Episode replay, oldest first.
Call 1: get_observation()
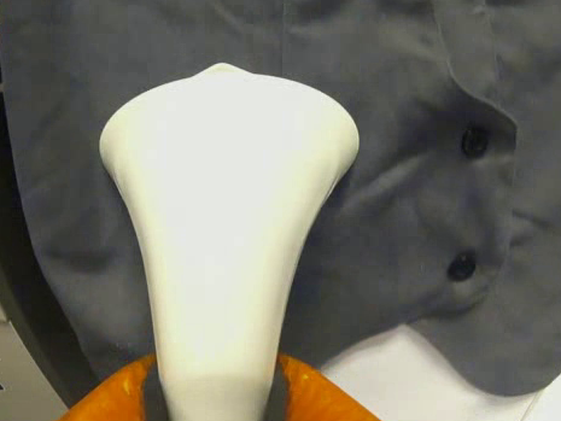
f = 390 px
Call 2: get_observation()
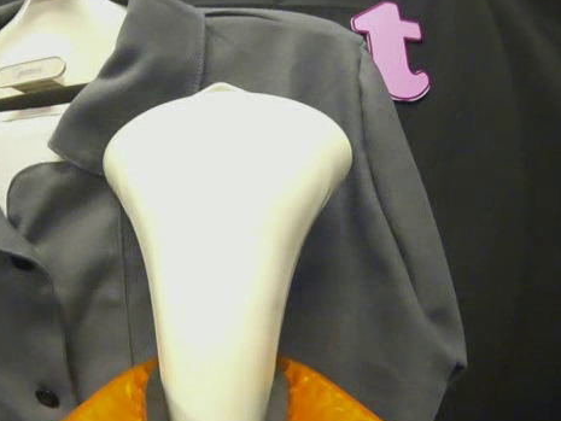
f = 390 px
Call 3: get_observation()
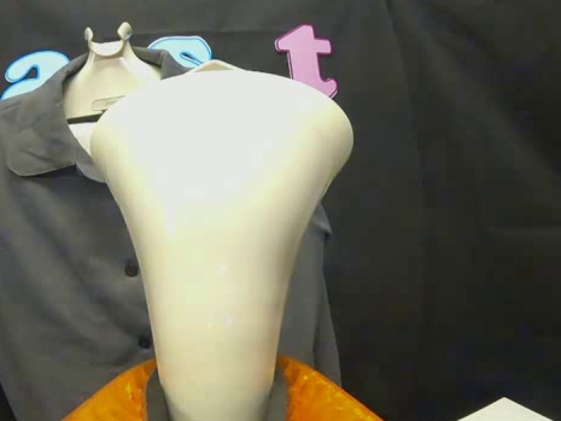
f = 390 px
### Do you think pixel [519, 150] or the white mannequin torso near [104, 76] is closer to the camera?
Pretty sure it's the white mannequin torso near [104, 76].

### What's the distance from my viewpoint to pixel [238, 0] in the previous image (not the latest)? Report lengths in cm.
Pixel [238, 0] in the previous image (not the latest) sits about 81.2cm away.

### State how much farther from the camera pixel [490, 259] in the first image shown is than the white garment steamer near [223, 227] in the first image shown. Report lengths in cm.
8.2cm behind.

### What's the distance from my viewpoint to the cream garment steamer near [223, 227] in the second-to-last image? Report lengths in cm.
The depth is 11.8cm.

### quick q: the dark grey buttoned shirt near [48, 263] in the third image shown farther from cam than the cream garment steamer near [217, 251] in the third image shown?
yes

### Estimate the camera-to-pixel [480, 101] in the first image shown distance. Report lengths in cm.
The depth is 16.4cm.

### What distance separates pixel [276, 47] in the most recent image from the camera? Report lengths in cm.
It's 112.2cm away.

